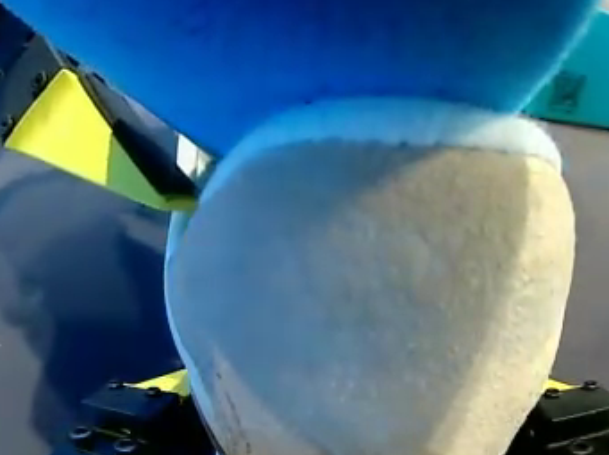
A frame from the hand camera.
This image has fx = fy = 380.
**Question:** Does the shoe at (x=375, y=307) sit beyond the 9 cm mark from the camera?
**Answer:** no

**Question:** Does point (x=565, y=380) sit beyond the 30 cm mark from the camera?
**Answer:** no

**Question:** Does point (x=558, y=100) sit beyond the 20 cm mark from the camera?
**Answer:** yes

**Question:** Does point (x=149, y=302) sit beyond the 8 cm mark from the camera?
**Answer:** yes

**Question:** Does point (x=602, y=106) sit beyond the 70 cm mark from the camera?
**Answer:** no

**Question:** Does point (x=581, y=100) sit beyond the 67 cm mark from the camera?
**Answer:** no

